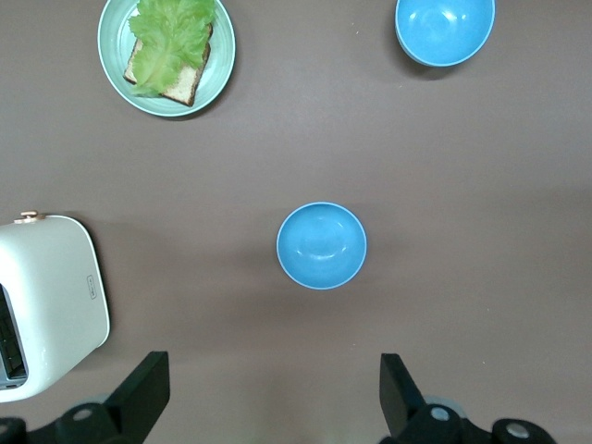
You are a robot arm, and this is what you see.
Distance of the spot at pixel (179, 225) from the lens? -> about 23.0 inches
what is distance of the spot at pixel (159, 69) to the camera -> about 20.2 inches
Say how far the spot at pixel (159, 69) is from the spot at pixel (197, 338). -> about 17.0 inches
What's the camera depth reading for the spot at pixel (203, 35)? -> about 20.2 inches
